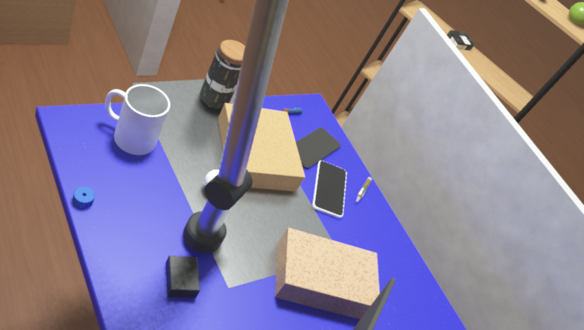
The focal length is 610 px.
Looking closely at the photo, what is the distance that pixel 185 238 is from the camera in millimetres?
1085

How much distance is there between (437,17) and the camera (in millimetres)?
2402

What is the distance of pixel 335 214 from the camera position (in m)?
1.274

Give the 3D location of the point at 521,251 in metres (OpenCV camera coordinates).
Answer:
(0.481, 0.183, 1.288)

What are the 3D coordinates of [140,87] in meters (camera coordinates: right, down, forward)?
(-0.284, -0.145, 1.151)

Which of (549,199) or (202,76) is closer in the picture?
(549,199)

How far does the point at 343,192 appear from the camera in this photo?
4.352 feet

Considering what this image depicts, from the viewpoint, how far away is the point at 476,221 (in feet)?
4.515

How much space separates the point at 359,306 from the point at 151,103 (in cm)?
54.7

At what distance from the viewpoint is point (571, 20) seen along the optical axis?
2031 mm

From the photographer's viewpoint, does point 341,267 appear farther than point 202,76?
No

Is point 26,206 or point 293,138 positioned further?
point 26,206

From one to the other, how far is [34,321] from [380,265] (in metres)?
1.025

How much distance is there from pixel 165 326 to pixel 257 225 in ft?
0.930

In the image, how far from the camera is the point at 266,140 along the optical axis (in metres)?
1.273

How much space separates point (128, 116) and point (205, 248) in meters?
0.279

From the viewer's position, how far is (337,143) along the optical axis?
1.425 m
